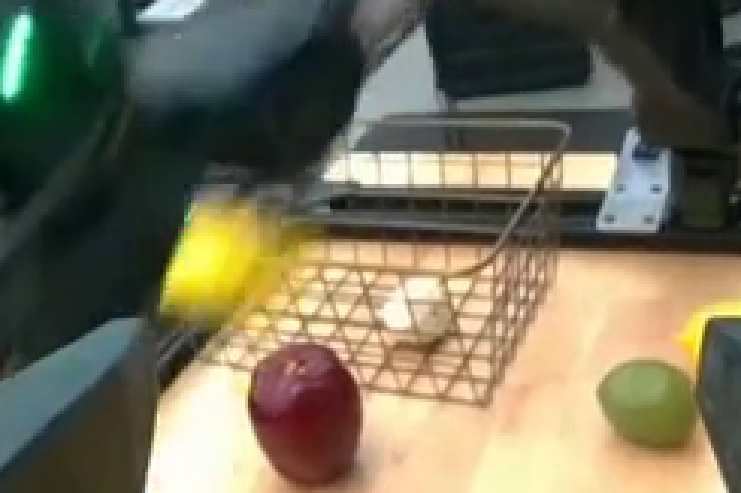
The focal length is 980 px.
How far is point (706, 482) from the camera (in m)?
0.557
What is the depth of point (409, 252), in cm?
85.1
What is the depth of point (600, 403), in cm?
60.5
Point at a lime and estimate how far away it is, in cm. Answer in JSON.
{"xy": [648, 409], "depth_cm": 57.9}
